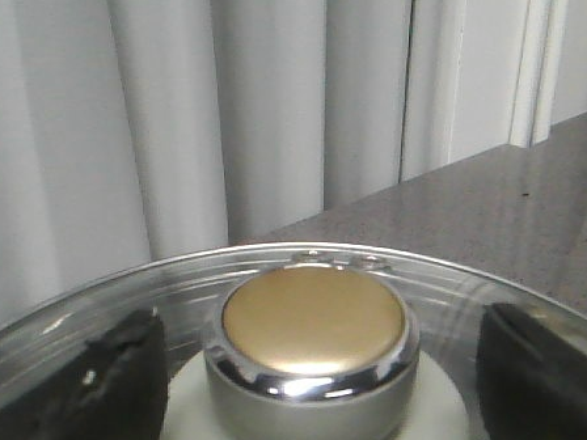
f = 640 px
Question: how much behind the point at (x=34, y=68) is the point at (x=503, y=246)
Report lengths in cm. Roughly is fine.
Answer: 17

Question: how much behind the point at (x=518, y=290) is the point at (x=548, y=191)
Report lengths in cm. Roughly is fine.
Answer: 44

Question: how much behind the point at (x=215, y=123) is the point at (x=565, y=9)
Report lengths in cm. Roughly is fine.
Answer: 22

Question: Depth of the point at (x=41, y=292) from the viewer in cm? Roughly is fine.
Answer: 48

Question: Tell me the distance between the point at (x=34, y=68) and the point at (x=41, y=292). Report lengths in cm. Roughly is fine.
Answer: 17

